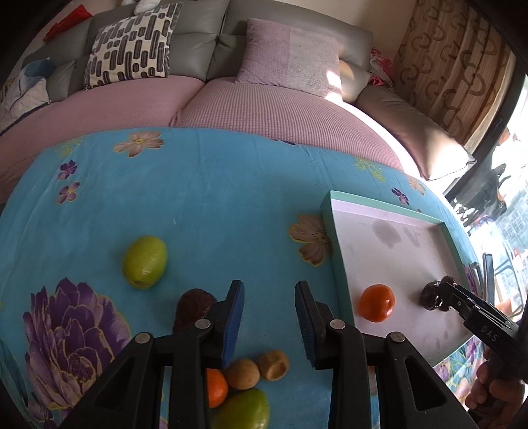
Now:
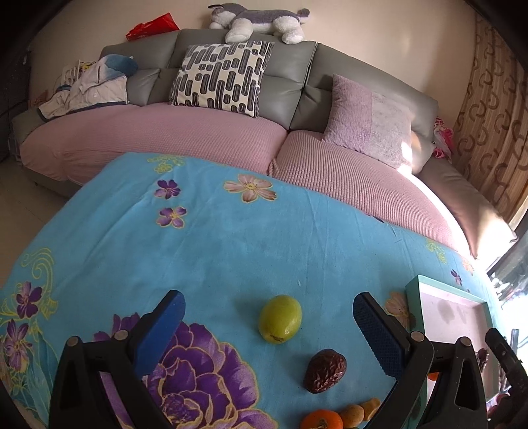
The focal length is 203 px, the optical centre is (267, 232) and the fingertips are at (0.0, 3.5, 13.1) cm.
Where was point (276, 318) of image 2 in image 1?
[130, 261]
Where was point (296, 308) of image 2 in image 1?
[158, 247]
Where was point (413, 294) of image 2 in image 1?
[327, 214]
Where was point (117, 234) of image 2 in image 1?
[31, 225]
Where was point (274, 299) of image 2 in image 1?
[133, 241]
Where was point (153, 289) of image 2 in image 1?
[55, 261]
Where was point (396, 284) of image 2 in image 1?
[307, 205]
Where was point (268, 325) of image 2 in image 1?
[125, 270]
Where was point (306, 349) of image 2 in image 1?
[179, 290]
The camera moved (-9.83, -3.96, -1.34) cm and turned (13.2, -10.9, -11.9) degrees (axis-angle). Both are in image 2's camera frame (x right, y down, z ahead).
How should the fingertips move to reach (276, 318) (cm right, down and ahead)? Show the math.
Match in image 1: (130, 261)
Lens distortion: too large to triangulate
Estimated depth: about 16.5 cm
Right of the camera: about 0.8 cm
Down from the camera: about 7.4 cm
From the fingertips = (right, down, depth) - fingertips = (0.8, 7.4, 16.5) - (0.0, 3.5, 13.1) = (0.8, 3.9, 3.4) cm
Between the fingers? no
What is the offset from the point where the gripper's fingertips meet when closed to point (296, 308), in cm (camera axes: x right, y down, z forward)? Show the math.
Match in image 1: (158, 247)
Lens distortion: too large to triangulate
Estimated depth: about 18.2 cm
Right of the camera: about 2.8 cm
Down from the camera: about 7.2 cm
From the fingertips = (right, down, depth) - fingertips = (2.8, 7.2, 18.2) - (0.0, 3.5, 13.1) = (2.8, 3.7, 5.1) cm
Between the fingers? no
